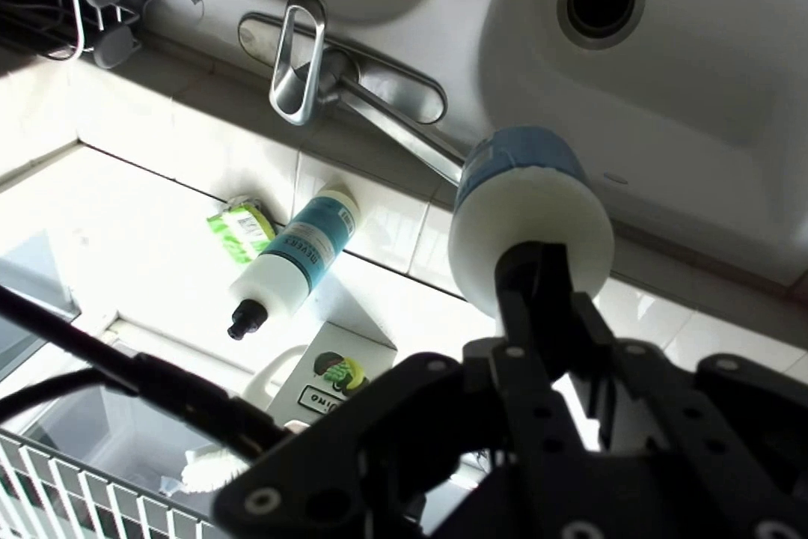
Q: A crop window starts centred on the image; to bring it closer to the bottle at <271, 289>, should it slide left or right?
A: left
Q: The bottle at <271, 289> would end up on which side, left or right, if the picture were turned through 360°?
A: left
